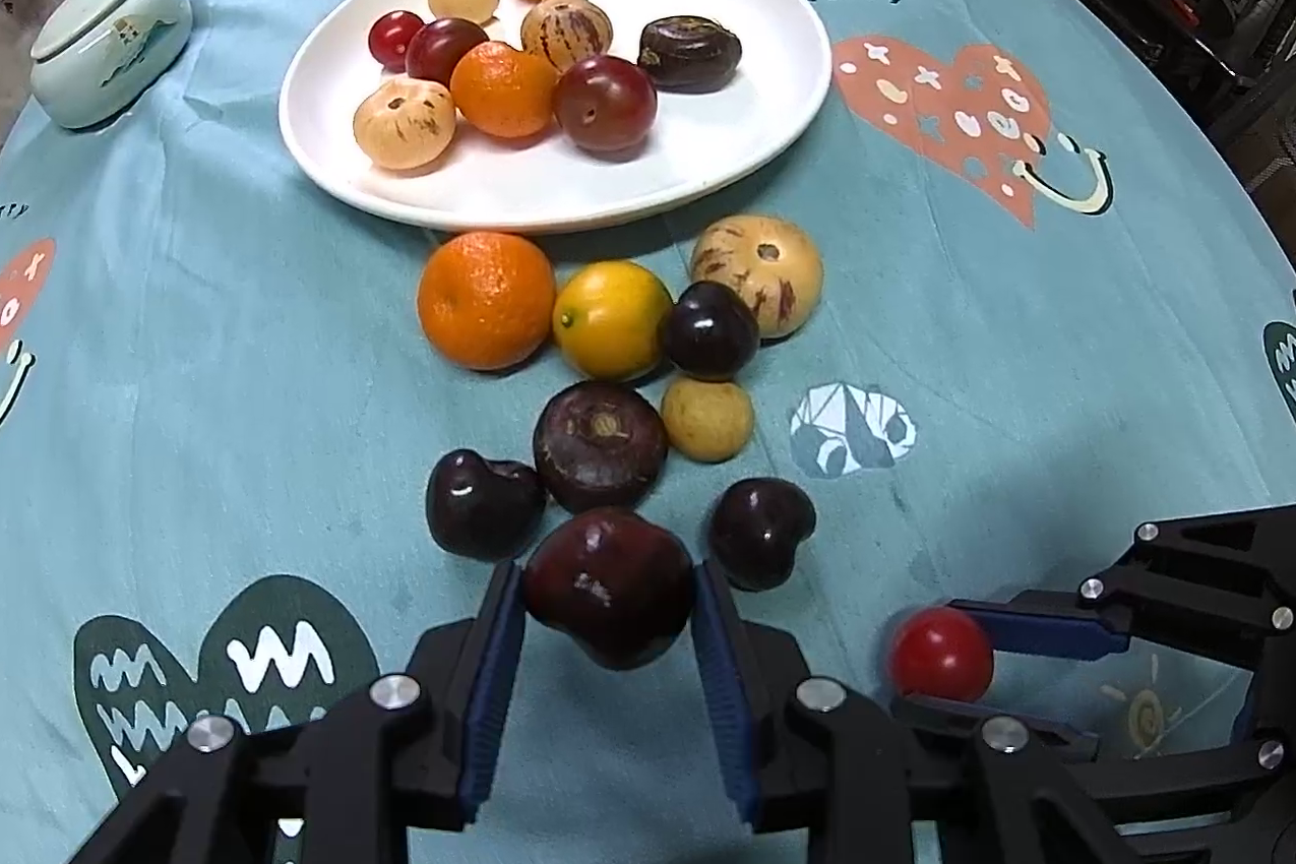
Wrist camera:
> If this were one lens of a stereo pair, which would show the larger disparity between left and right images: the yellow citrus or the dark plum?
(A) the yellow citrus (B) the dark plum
(B)
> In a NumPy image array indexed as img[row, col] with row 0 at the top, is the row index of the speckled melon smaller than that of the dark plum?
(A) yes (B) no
(A)
